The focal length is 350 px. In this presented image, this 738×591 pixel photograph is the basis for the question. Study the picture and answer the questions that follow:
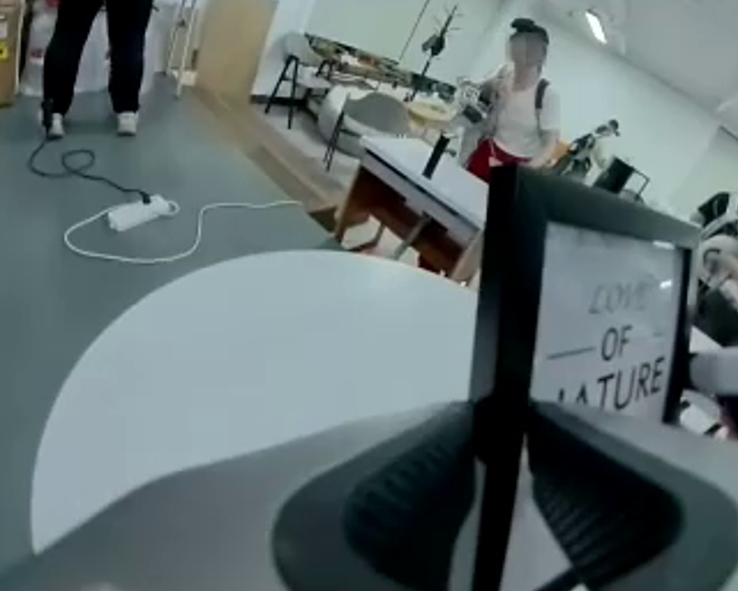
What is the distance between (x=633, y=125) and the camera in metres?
3.696

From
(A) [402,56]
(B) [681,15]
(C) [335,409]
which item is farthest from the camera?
(A) [402,56]

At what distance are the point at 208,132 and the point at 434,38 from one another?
3.200 meters

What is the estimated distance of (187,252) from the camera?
1261 millimetres

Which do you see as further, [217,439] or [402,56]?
[402,56]

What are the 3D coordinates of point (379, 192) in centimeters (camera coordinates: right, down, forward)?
(3.2, -45.7, 154.3)

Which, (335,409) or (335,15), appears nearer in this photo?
(335,409)

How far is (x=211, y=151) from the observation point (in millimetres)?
1824

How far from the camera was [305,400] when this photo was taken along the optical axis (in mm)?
297

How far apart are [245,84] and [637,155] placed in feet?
17.227

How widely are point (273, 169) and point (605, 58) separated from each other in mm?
5100

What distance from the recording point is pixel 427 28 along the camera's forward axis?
389.2 cm

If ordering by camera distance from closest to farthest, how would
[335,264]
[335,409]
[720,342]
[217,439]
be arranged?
[217,439]
[335,409]
[335,264]
[720,342]

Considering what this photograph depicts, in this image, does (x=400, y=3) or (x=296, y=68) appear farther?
(x=400, y=3)

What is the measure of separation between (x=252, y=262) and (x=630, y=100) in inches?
226.19

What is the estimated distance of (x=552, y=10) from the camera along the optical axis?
12.396 ft

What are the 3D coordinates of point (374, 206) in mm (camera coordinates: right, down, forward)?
(15, -403, 1588)

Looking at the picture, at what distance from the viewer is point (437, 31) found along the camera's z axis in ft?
13.116

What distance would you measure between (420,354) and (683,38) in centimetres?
488.0

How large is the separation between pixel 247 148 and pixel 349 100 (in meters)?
0.766

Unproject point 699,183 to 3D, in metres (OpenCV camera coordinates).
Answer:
(4.895, -1.573, 3.433)

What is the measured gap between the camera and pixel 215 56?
258.0 centimetres

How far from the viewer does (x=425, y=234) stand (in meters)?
1.524
